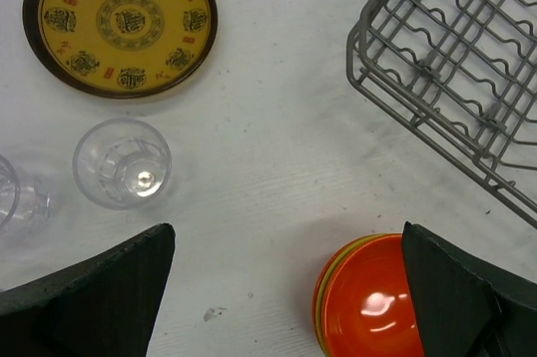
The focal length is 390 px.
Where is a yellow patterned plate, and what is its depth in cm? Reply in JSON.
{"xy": [121, 20], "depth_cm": 33.0}
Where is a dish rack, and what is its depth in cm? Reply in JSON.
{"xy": [484, 46], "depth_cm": 40.2}
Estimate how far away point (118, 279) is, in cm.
10.4
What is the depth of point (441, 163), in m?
0.377
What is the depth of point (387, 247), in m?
0.277
